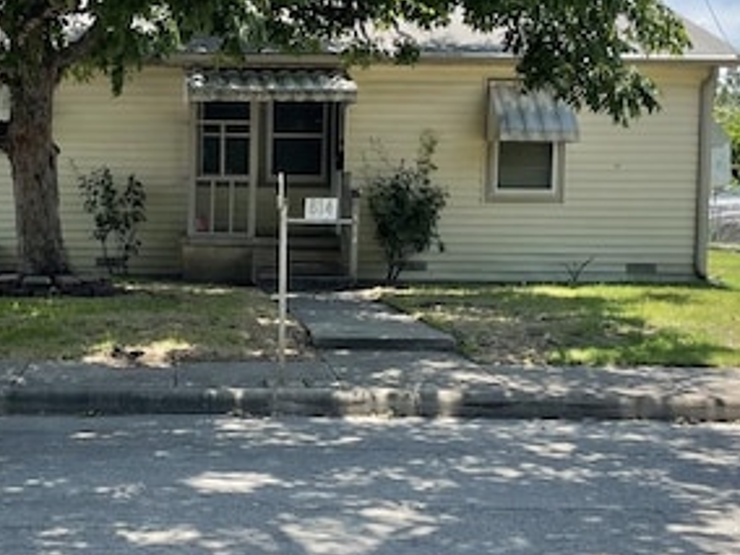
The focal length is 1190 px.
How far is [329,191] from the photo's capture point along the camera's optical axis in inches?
694

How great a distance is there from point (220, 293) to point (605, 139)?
22.6ft

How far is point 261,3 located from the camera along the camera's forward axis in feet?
32.4

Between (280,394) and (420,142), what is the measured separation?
9239 millimetres

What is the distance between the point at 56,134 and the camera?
16766mm

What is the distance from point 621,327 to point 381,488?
21.4ft

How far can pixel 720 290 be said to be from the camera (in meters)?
16.9

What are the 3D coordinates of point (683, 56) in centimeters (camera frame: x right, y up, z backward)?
(436, 313, -1764)

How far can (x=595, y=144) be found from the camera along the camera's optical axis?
18330 mm

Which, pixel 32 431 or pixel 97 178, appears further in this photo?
pixel 97 178

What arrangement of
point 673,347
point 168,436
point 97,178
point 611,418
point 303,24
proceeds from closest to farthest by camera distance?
point 168,436 → point 611,418 → point 673,347 → point 303,24 → point 97,178

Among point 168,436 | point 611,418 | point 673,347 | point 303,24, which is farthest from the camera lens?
point 303,24

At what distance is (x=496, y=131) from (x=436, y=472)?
1098 centimetres

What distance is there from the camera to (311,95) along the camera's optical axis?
15.7 metres

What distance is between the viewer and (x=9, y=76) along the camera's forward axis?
12572 mm

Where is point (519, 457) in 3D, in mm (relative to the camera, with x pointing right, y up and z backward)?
(912, -1118, -7674)

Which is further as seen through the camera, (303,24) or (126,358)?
(303,24)

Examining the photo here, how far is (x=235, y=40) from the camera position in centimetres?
988

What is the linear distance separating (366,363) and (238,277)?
6.20 metres

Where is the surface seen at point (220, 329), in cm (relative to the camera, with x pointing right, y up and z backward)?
(-144, -50, -1141)

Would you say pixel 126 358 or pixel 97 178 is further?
pixel 97 178

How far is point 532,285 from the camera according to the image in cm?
1751

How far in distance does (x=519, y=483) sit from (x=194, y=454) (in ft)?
6.39
